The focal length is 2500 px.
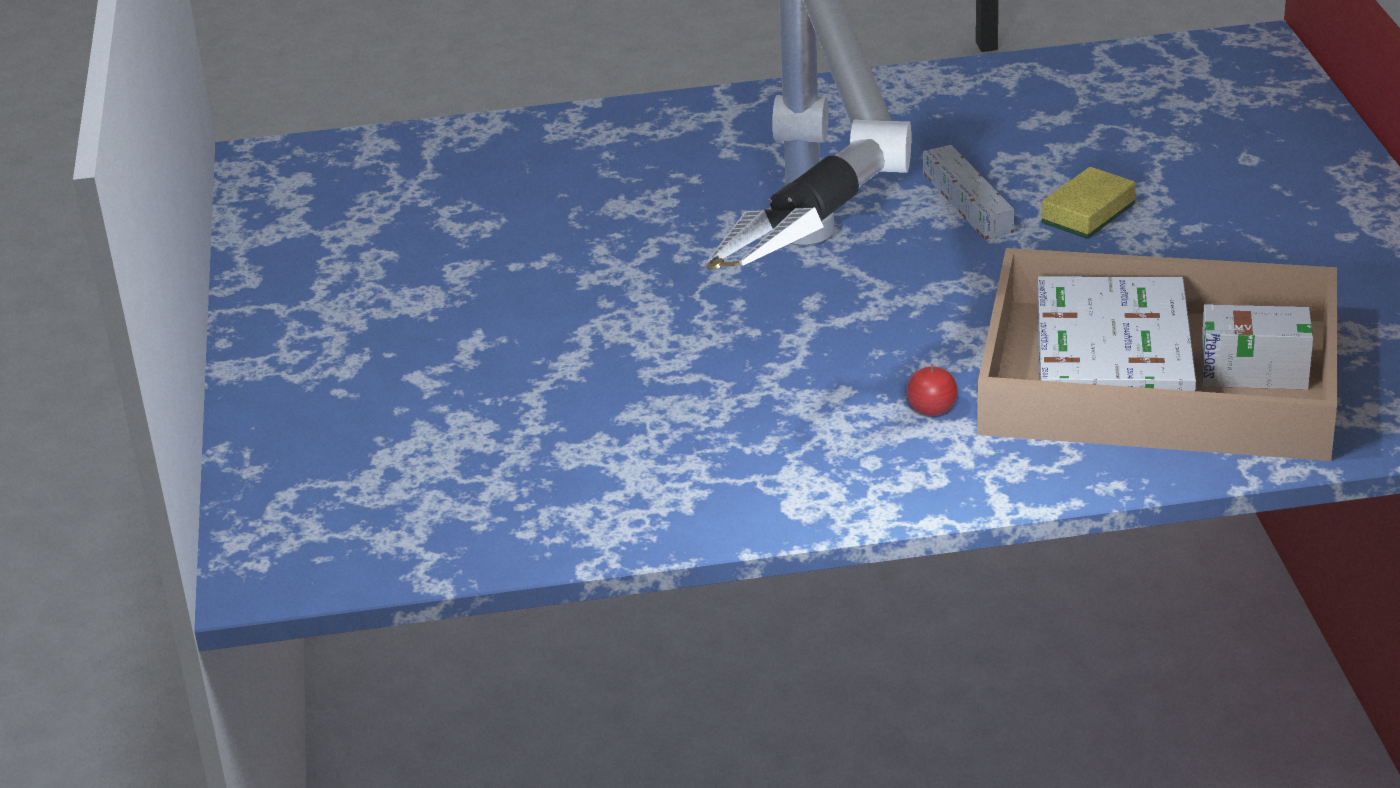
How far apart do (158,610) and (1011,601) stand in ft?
4.63

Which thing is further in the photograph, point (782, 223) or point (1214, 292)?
point (1214, 292)

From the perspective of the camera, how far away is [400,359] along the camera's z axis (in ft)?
10.21

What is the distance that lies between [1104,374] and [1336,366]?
10.29 inches

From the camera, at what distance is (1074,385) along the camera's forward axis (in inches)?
112.18

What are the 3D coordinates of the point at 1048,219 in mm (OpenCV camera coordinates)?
(458, -229, 3289)

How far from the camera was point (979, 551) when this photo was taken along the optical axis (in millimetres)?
4173

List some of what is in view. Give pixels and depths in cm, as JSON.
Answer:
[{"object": "box", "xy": [1256, 346], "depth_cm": 291.9}]

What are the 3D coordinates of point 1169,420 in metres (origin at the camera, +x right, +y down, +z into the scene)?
(0.533, 0.030, 2.843)

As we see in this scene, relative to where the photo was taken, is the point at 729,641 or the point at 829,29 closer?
the point at 829,29

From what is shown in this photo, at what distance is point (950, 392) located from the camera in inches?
114.83

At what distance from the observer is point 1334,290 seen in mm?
2985

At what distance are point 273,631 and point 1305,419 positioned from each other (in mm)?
1166

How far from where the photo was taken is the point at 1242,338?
2915 millimetres

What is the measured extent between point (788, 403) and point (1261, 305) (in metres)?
0.60

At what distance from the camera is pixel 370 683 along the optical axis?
3978mm

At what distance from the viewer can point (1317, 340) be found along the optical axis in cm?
302.8

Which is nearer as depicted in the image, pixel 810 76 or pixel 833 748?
pixel 810 76
